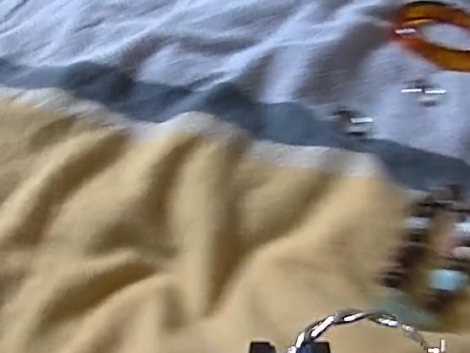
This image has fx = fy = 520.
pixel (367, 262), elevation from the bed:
0.0 inches
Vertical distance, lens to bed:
6.9 inches
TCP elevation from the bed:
2.0 inches
